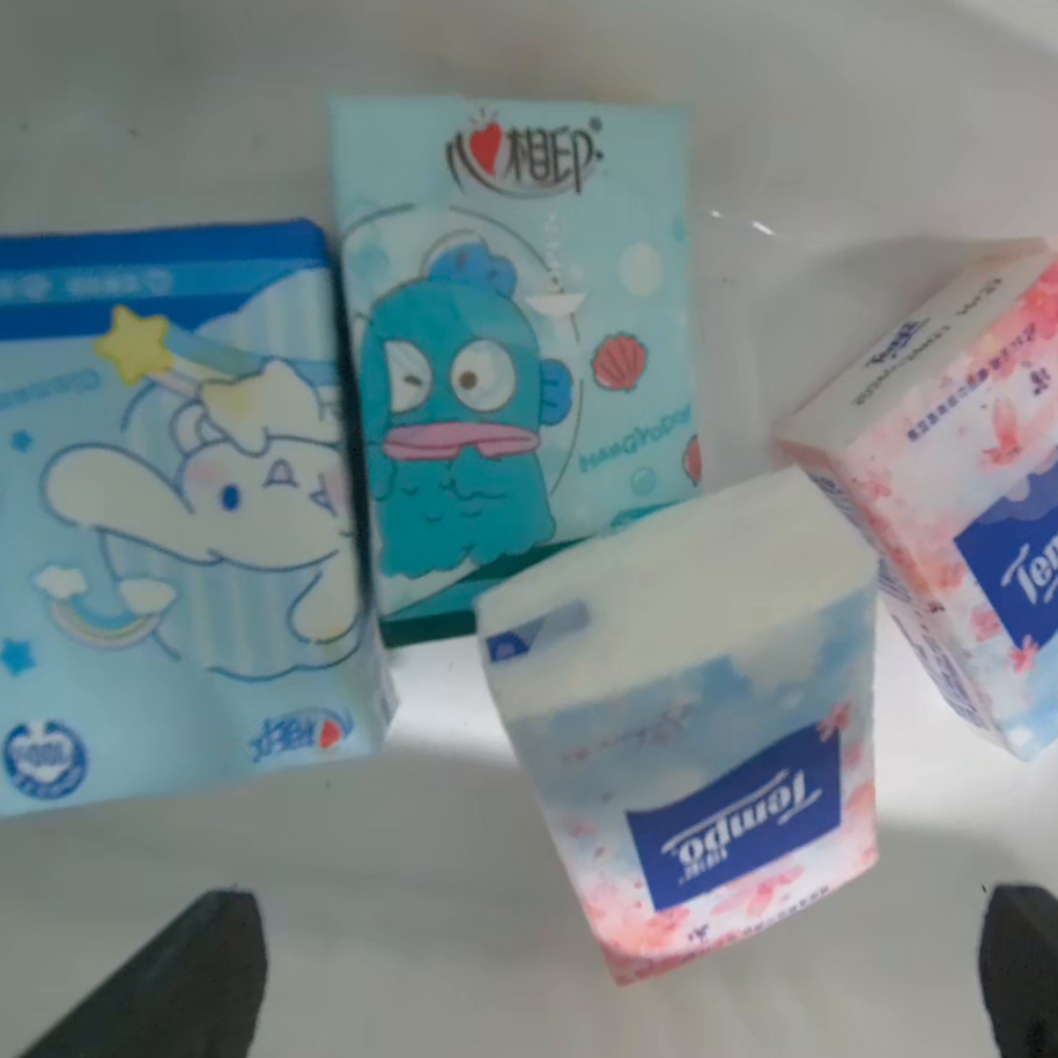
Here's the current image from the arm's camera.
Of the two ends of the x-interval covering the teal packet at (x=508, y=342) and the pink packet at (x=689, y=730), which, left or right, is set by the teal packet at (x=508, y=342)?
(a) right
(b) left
(b)
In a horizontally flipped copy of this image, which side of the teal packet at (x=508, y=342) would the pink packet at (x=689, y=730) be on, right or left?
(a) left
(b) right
(a)
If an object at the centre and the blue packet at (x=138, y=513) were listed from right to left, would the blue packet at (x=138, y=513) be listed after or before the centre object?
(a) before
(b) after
(b)
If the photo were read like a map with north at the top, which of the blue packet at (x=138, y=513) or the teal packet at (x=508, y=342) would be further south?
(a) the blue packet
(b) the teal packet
(a)
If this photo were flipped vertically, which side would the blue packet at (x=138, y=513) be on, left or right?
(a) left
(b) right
(a)
